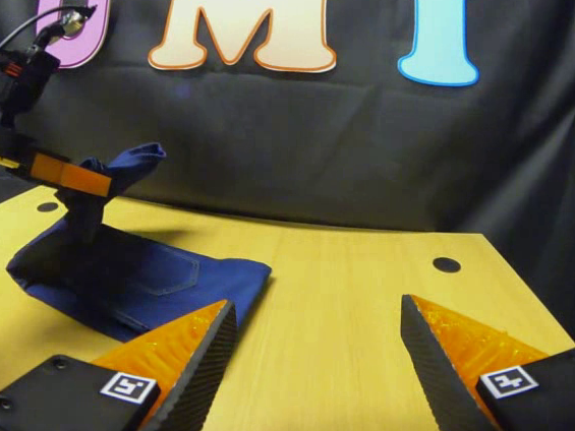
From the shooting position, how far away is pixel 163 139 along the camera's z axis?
75.7 centimetres

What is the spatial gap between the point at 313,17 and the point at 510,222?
764 millimetres

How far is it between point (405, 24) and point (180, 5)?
20.64 inches

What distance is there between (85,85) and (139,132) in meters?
0.229

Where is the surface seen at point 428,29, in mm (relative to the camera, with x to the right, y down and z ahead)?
(305, -450, 547)

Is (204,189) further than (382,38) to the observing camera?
Yes

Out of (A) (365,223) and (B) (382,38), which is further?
(A) (365,223)

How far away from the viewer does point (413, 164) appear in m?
0.715

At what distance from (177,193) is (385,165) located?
54.0 cm

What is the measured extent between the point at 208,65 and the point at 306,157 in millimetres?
336

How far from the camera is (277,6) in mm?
565

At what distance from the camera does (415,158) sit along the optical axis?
0.705 meters

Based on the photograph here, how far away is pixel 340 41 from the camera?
59.8 centimetres

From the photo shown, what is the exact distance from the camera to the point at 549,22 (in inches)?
18.04

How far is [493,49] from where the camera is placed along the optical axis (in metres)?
0.541

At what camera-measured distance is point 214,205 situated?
0.842 meters

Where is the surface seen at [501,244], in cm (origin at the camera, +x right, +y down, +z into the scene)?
(57.6, 11.5, 75.2)

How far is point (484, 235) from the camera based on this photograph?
2.504 feet

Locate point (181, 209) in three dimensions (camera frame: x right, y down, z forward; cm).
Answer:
(-27.8, -0.9, 82.5)

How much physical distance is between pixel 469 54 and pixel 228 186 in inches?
27.13
